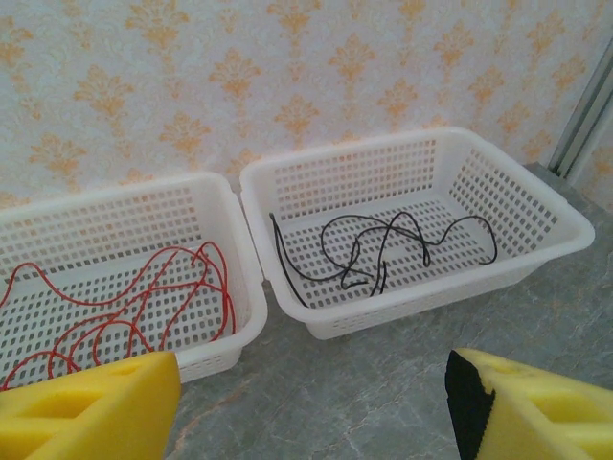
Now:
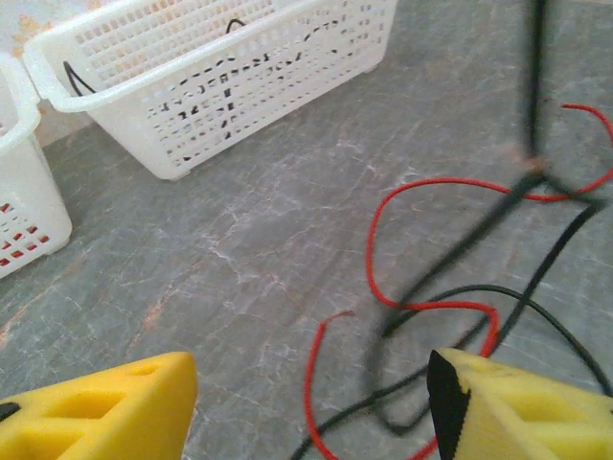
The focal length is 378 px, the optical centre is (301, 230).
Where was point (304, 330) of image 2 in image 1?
out of view
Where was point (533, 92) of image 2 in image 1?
out of view
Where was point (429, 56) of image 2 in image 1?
[559, 293]
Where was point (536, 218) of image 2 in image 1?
out of view
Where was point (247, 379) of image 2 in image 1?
out of view
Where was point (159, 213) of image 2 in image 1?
[306, 370]
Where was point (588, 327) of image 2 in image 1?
out of view
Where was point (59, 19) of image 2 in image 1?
[268, 153]
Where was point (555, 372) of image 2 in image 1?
out of view
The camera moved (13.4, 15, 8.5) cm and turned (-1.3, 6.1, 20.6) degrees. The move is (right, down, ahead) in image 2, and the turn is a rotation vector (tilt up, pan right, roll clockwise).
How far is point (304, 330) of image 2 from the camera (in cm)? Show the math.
Match in image 1: out of view, so can't triangulate
Depth by eye ≈ 21.8 cm
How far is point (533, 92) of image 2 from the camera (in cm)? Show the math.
Match in image 1: out of view, so can't triangulate
Depth by eye ≈ 32.9 cm
